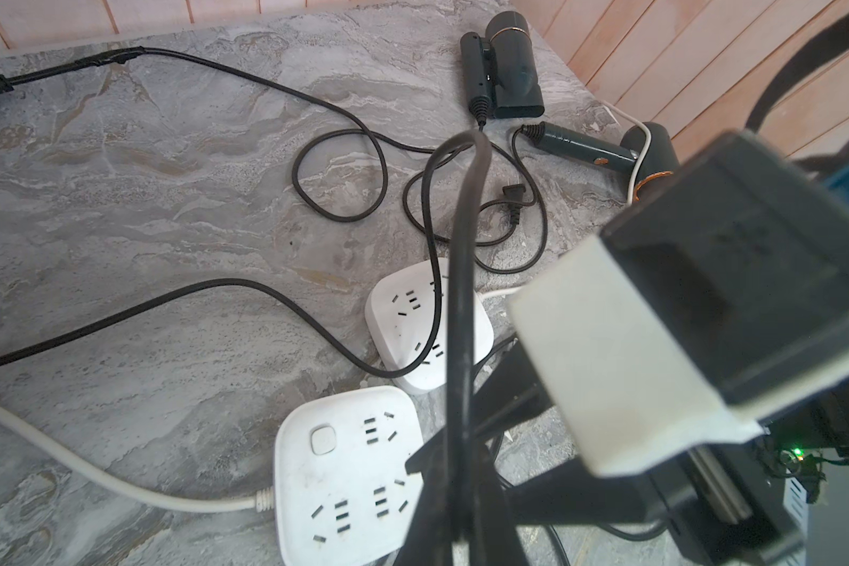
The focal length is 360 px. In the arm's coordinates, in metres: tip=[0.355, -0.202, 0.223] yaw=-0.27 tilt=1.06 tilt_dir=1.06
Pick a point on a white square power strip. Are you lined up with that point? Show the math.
White square power strip: pixel (347, 440)
Spot straight below the gripper: (461, 460)
Gap right in the picture ≈ -0.010 m
Gap up in the picture ≈ 0.020 m
Picture right, in the arm's axes = (cos(yaw), sin(yaw)) = (cos(-0.27), sin(-0.27)) = (0.964, -0.267)
Picture up, in the arm's axes = (-sin(yaw), cos(yaw)) = (0.267, 0.964)
Move = gap right · picture right + gap up · picture up = -0.010 · (0.964, -0.267) + 0.020 · (0.267, 0.964) = (-0.004, 0.022) m
New position = tip + move = (0.355, -0.202) + (-0.004, 0.022) = (0.351, -0.180) m
Distance to move = √((-0.004)² + 0.022²) = 0.022 m
Lined up (within 0.02 m)? 0.022 ≥ 0.02, so no
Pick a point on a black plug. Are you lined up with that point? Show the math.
Black plug: pixel (514, 191)
Spot straight below the gripper: (461, 460)
Gap right in the picture ≈ 0.147 m
Gap up in the picture ≈ 0.279 m
Picture right, in the arm's axes = (cos(yaw), sin(yaw)) = (cos(-0.27), sin(-0.27)) = (0.964, -0.267)
Picture up, in the arm's axes = (-sin(yaw), cos(yaw)) = (0.267, 0.964)
Move = gap right · picture right + gap up · picture up = 0.147 · (0.964, -0.267) + 0.279 · (0.267, 0.964) = (0.216, 0.230) m
New position = tip + move = (0.355, -0.202) + (0.216, 0.230) = (0.571, 0.028) m
Distance to move = √(0.216² + 0.230²) = 0.316 m
Lined up (within 0.02 m)? 0.316 ≥ 0.02, so no
